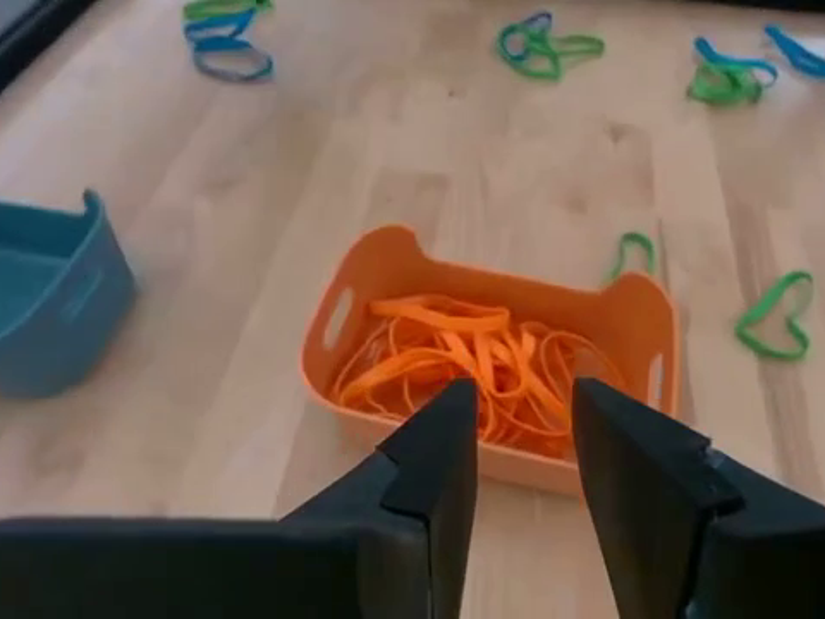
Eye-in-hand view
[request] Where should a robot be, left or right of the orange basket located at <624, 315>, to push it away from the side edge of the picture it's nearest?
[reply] Right
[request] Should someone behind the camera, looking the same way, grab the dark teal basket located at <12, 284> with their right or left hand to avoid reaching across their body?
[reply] Left
